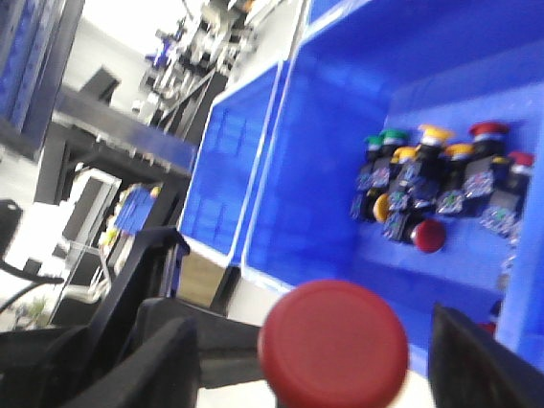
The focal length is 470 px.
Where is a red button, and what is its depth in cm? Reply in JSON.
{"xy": [332, 345], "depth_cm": 11.6}
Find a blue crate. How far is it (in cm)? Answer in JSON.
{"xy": [220, 200], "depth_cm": 103.6}
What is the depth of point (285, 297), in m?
0.126
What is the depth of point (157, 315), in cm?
17.1
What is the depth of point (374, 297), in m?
0.126
